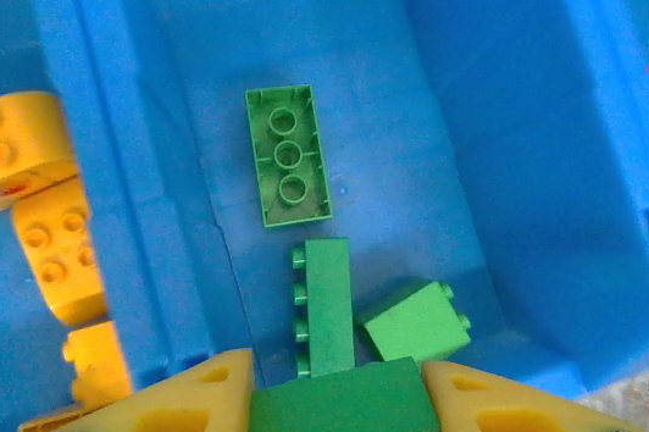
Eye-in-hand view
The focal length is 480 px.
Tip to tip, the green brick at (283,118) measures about 63 millimetres.
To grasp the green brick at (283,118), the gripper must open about 31 millimetres.
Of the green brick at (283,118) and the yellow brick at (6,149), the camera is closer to the yellow brick.
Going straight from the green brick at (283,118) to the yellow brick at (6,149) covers 114 millimetres.
